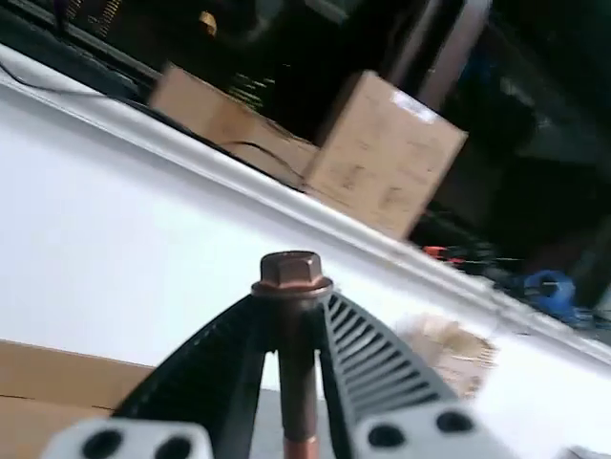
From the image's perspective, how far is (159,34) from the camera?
544mm

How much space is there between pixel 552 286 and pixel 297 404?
1.020 m

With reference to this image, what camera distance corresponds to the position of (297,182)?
507mm

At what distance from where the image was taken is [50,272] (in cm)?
43.3

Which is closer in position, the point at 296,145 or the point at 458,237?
the point at 296,145

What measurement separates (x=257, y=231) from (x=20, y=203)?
242 mm

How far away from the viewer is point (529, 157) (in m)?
0.940

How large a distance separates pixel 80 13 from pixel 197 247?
307 millimetres

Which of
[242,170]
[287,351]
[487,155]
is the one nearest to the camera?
[287,351]

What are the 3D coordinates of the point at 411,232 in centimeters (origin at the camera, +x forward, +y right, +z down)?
(73.1, 18.1, 0.4)

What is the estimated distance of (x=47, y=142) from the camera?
0.400 m

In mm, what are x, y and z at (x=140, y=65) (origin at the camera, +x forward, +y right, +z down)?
(524, -199, -200)

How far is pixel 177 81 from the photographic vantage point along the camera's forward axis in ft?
1.445

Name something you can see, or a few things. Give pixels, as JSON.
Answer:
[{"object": "copper bolt", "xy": [291, 288]}]

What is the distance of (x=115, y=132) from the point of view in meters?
0.410

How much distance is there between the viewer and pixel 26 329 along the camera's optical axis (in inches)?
17.25

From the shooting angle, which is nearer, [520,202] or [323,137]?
[323,137]

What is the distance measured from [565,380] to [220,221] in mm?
900
